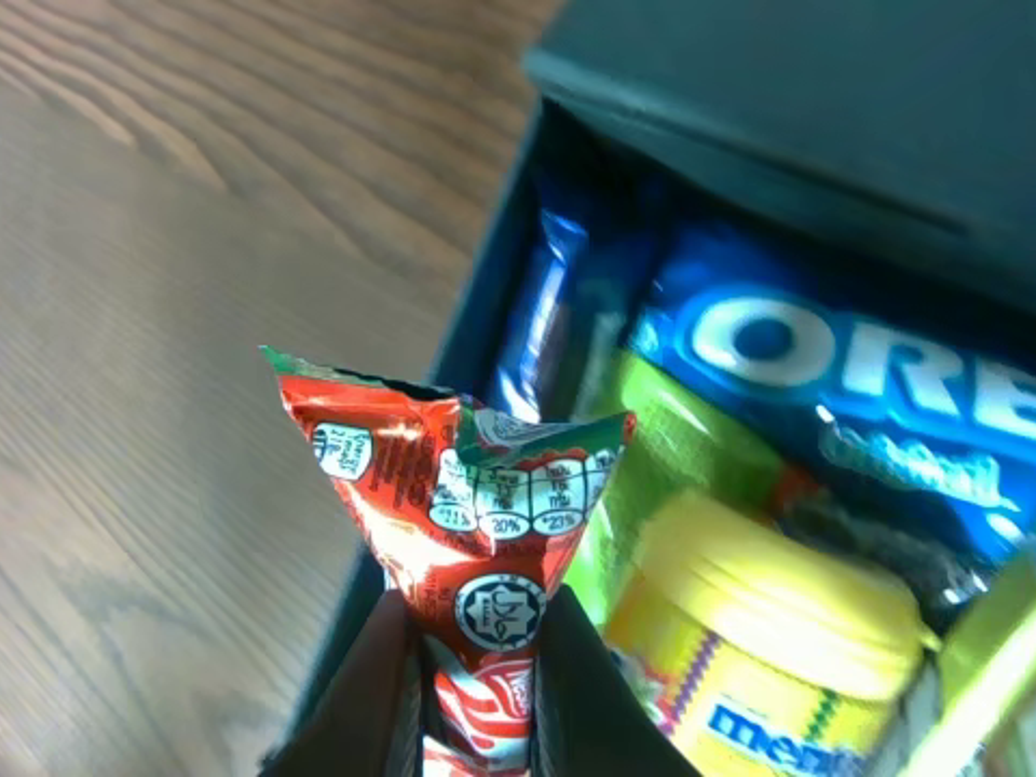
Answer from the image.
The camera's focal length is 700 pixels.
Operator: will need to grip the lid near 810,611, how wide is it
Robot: around 2.3 cm
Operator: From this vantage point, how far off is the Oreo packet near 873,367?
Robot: around 14.5 cm
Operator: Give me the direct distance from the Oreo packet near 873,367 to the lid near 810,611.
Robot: around 5.4 cm
